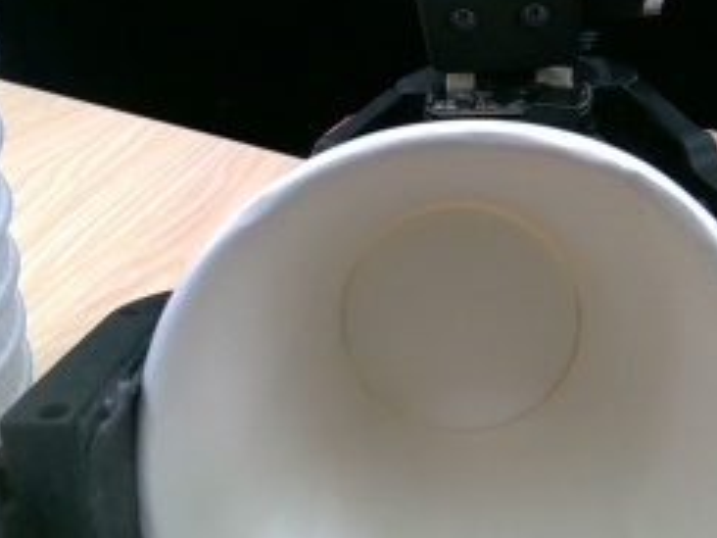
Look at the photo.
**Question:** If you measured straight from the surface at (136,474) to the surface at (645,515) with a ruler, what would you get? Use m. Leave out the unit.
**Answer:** 0.07

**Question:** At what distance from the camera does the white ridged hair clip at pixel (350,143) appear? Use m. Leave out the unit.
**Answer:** Not in the image

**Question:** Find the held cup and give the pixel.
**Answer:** (474,477)

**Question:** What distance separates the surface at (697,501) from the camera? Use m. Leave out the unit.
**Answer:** 0.08

